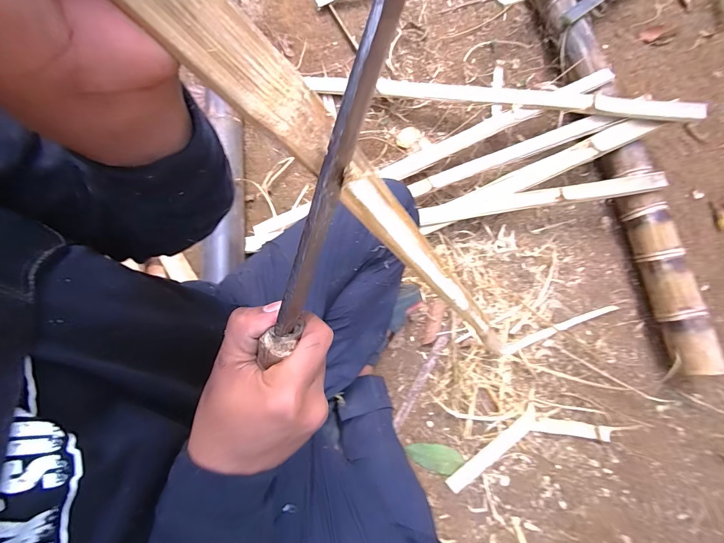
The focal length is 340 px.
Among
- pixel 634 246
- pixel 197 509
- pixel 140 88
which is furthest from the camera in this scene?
pixel 634 246

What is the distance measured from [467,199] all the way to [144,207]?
69.2 cm

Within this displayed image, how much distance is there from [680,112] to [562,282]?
0.429 m

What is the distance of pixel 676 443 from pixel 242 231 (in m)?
1.010

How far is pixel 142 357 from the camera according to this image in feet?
0.784

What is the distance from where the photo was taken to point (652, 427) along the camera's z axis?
69.6cm

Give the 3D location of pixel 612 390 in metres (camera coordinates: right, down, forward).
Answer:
(0.526, 0.251, 0.719)

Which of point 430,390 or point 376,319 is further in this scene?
point 430,390

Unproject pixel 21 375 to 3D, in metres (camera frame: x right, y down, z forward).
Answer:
(-0.161, 0.049, 0.162)

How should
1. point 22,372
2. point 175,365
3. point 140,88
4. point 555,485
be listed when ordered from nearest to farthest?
point 140,88 → point 22,372 → point 175,365 → point 555,485

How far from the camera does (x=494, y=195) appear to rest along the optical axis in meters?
0.761

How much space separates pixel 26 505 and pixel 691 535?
0.997 m

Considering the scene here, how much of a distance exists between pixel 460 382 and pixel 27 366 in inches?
26.93

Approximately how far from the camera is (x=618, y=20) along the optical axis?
980 millimetres

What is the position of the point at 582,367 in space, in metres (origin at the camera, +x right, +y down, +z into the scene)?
(0.467, 0.203, 0.727)

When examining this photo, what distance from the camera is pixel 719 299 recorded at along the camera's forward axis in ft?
2.503

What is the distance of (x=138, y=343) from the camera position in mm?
239

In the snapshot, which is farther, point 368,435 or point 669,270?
point 669,270

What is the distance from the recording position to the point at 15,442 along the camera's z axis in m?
0.155

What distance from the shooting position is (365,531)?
512mm

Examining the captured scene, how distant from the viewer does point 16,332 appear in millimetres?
164

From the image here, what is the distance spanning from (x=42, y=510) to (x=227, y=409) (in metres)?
0.086

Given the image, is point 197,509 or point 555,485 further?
point 555,485
